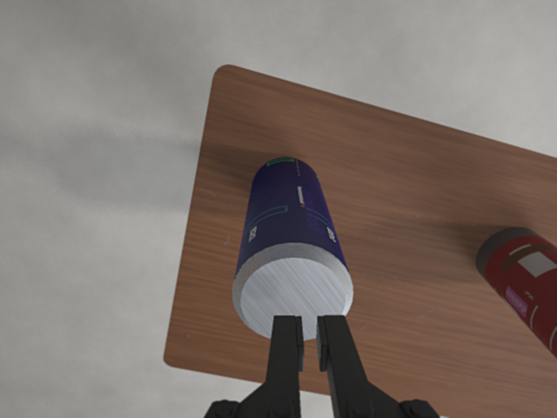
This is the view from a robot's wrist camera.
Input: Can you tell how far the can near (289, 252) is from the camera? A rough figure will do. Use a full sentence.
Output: From the viewpoint of this photo, the can near (289, 252) is 140 millimeters away.
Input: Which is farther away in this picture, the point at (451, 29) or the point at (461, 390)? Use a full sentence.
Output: Measured from the camera, the farther of the point at (451, 29) and the point at (461, 390) is the point at (461, 390).
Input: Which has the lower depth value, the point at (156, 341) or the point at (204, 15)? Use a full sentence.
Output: Between the point at (156, 341) and the point at (204, 15), the one closer to the camera is the point at (204, 15).
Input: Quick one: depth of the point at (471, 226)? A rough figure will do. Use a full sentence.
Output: In camera coordinates, the point at (471, 226) has a depth of 285 millimeters.
